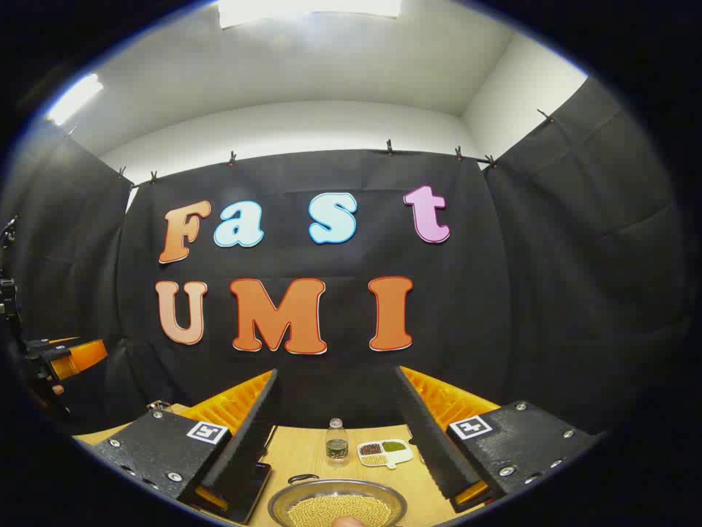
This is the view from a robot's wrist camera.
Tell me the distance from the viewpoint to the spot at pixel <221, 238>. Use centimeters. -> It's roughly 82.6 centimeters from the lens.
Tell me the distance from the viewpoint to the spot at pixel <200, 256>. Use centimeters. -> It's roughly 79.7 centimeters from the lens.
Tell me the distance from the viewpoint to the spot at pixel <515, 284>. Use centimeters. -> It's roughly 79.3 centimeters from the lens.
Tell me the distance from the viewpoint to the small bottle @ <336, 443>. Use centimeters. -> It's roughly 41.2 centimeters from the lens.
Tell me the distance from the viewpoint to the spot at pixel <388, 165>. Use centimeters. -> It's roughly 98.5 centimeters from the lens.
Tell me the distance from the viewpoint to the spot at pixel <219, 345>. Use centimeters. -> It's roughly 73.5 centimeters from the lens.
